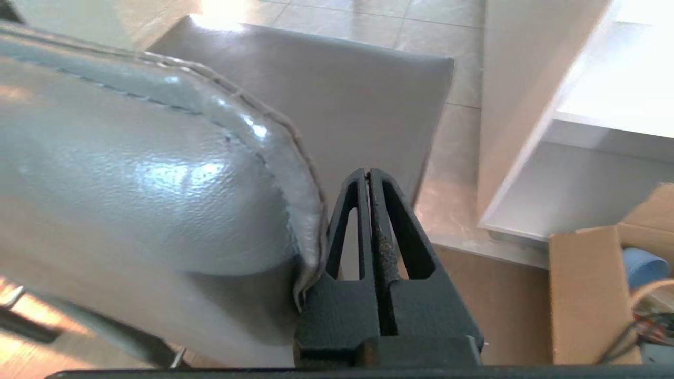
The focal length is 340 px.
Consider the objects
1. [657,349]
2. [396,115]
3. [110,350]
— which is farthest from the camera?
[110,350]

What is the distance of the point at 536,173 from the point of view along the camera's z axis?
0.870 m

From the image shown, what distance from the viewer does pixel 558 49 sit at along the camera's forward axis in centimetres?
54.1

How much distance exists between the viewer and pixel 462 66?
132.8 centimetres

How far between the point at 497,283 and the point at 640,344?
29.3cm

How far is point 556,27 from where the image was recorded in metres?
0.577

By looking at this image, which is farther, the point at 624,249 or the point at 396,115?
the point at 624,249

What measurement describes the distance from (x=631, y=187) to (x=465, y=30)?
39.02 inches

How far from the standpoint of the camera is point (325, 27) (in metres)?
1.517

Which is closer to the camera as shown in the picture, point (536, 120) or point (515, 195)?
point (536, 120)

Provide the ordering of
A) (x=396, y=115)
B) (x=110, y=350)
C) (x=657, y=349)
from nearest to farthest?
(x=396, y=115) → (x=657, y=349) → (x=110, y=350)

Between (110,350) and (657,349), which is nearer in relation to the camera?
(657,349)

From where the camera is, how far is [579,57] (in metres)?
0.450

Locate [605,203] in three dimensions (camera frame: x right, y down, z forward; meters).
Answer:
(0.646, 0.026, 0.814)

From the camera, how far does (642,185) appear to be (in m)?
0.839

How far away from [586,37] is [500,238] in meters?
0.554

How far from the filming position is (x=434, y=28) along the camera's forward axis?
4.955 feet

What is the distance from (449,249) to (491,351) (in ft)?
0.803

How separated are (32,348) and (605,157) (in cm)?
145.6

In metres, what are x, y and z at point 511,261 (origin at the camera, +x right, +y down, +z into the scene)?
(0.431, 0.173, 0.846)

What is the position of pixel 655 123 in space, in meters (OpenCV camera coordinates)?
(0.469, -0.103, 0.497)

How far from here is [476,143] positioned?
1.090 meters

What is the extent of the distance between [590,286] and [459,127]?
2.118ft
